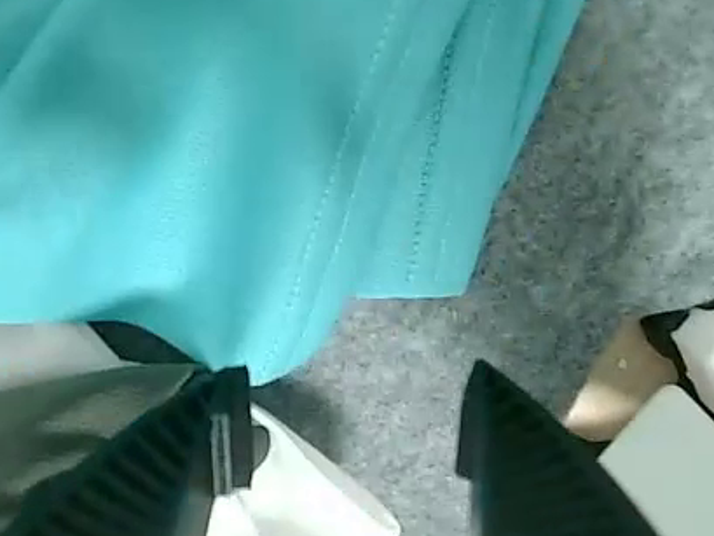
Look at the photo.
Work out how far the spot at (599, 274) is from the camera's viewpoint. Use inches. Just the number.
8.1
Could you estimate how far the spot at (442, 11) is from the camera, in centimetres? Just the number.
15.7
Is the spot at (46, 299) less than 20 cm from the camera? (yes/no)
yes
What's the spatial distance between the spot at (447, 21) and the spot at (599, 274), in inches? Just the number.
3.2
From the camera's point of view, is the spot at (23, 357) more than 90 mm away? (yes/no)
yes
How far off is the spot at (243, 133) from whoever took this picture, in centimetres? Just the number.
14.9
